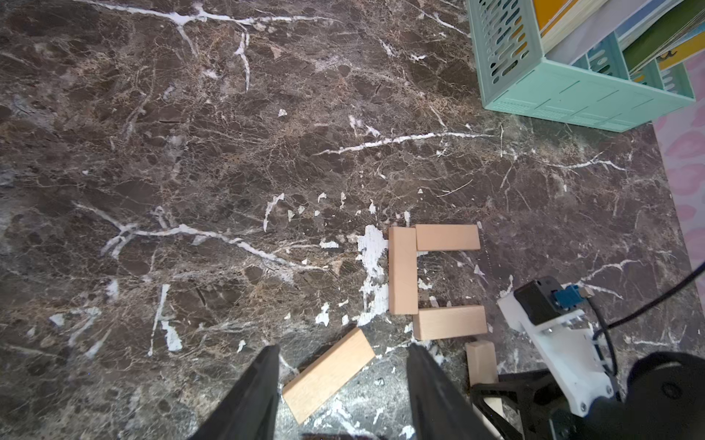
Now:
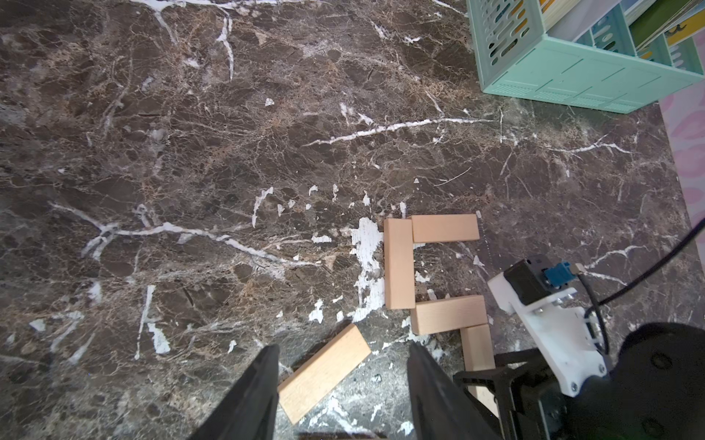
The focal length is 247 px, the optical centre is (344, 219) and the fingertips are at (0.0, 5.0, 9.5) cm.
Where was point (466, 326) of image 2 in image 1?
[467, 334]
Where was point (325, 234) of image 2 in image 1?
[333, 240]
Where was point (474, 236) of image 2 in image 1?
[475, 246]
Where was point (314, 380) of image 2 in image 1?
[320, 381]
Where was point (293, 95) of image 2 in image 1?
[305, 107]
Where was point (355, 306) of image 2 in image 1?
[360, 311]
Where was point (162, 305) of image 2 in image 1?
[176, 303]
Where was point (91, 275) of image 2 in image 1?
[110, 273]
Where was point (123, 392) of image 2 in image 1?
[135, 387]
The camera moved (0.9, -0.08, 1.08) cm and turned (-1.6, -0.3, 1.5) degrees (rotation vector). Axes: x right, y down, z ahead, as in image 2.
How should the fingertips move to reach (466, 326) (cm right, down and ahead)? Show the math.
In image 1: (467, 334)
Lens distortion: small
Corrected for the turn = (467, 334) rotated by (1.6, 0.3, -1.5) degrees = (470, 323)
Shift in x = 470 - 466 = 4 px, too small to triangulate
Estimated depth: about 26.8 cm
Right of the camera: about 13.3 cm
Down from the camera: about 10.9 cm
From the fingertips = (right, down, depth) - fingertips = (13.3, 10.9, 26.8) - (0.0, 5.0, 9.5) = (13.3, 5.9, 17.3) cm
Would closing now pinch that exact spot? no
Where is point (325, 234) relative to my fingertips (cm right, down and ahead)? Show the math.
In image 1: (333, 240)
Lens distortion: small, but non-square pixels can throw off triangulation
Estimated depth: about 25.9 cm
Right of the camera = (x - centre x) * depth / focal length = (325 - 344) * 25.9 / 247 = -2.0 cm
Down from the camera = (y - centre y) * depth / focal length = (234 - 219) * 25.9 / 247 = 1.6 cm
From the fingertips = (right, down, depth) - fingertips = (-2.0, 1.6, 25.9) - (0.0, 5.0, 9.5) = (-2.0, -3.4, 16.4) cm
Would closing now pinch that exact spot? no
